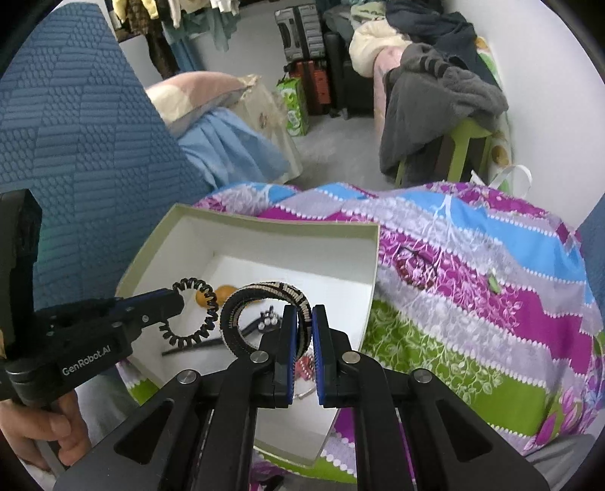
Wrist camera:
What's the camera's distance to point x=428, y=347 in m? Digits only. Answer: 0.199
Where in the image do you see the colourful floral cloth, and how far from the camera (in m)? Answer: x=472, y=286, 0.227m
